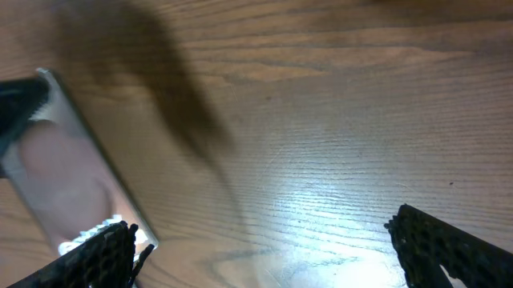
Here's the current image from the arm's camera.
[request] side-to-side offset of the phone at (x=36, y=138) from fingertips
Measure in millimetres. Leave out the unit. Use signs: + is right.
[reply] -174
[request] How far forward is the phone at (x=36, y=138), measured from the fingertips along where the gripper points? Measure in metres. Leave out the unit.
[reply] 0.115
